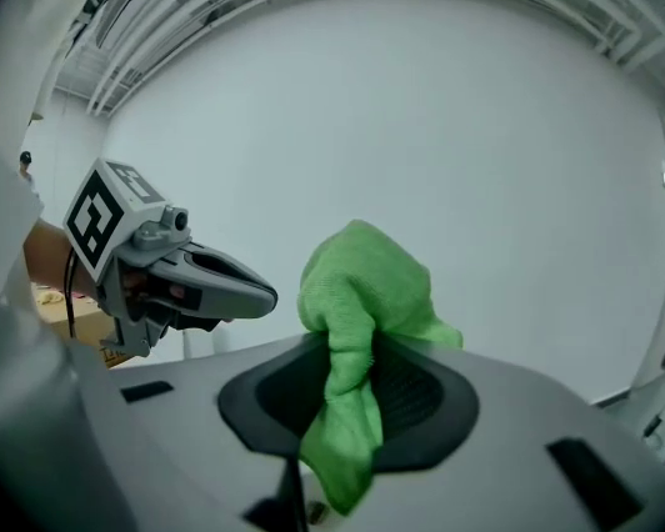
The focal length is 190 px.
Question: Point (343, 407) is how far from point (310, 209)? In cm, please. A rough figure will do. Answer in a sentence.
Answer: I get 61 centimeters.

Question: What's the as-the-crow-flies distance from point (380, 261) to point (480, 334)? In cm, please. A rough figure will do. Tell me briefly.
Answer: Roughly 65 centimeters in a straight line.

Question: Could you check which is nearer to the camera, point (343, 407) or point (368, 166)? Answer in a sentence.
Answer: Point (343, 407) is nearer.

